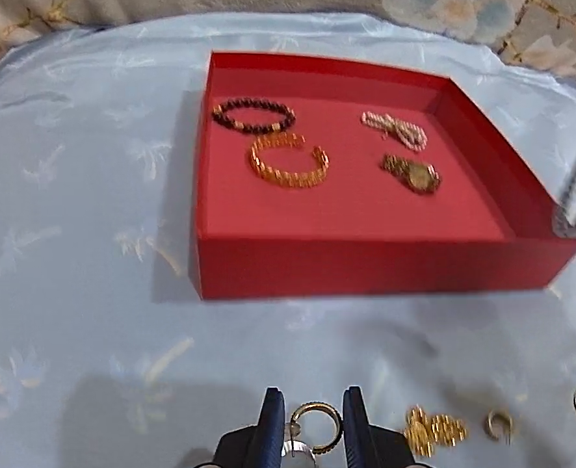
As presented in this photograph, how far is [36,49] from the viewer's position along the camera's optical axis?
0.43 meters

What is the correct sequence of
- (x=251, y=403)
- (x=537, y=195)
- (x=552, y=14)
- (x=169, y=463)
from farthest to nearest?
(x=552, y=14), (x=537, y=195), (x=251, y=403), (x=169, y=463)

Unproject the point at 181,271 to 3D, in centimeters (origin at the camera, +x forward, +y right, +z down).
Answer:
(22.1, -6.0, 2.0)

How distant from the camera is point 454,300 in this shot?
0.755 feet

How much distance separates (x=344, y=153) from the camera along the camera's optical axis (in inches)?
12.71

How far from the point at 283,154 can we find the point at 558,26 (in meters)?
0.54

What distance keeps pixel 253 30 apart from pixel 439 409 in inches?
18.36

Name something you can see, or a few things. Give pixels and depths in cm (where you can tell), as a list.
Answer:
- gold chain cuff [289, 169]
- red rectangular open tray [377, 270]: 20.5 cm
- small gold hoop [498, 424]
- dark beaded bracelet [253, 117]
- gold hoop earring [316, 417]
- gold watch [413, 175]: 29.8 cm

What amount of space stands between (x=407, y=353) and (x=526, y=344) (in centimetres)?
8.7

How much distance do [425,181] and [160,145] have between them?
210 mm

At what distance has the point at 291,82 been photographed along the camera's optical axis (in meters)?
0.37

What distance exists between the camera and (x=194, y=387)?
0.566 ft

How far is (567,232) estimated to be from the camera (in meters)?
0.23

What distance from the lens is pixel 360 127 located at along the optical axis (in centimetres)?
35.9

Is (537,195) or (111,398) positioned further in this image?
(537,195)

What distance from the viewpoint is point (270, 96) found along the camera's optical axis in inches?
14.74

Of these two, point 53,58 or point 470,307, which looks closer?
point 470,307

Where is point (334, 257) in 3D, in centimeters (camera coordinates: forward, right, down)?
(19.4, 2.3, 1.1)
